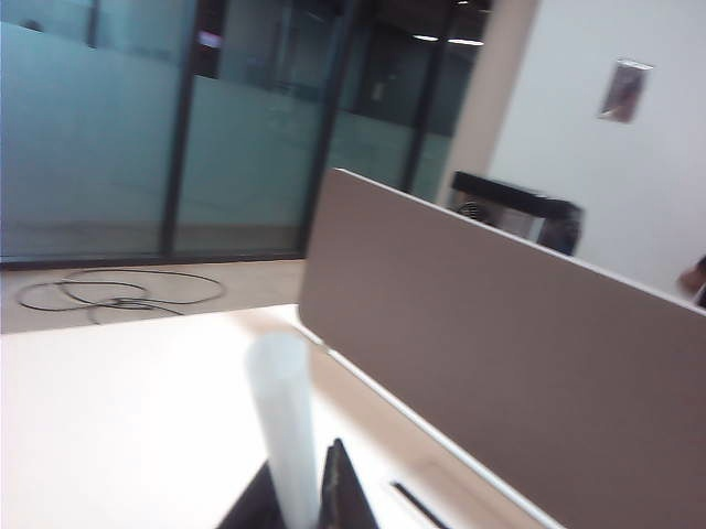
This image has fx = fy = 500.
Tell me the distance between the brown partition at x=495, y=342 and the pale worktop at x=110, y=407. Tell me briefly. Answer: 0.5 m or so.
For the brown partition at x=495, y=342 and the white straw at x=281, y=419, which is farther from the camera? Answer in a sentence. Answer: The brown partition is the more distant one.
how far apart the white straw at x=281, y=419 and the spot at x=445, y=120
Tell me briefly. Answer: Looks like 4.2 m.
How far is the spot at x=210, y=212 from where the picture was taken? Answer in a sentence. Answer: It's about 3.1 m away.
